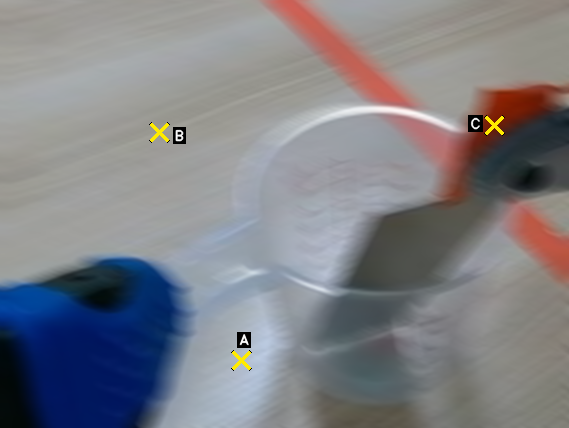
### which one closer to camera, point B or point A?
Point A

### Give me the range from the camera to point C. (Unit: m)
0.181 m

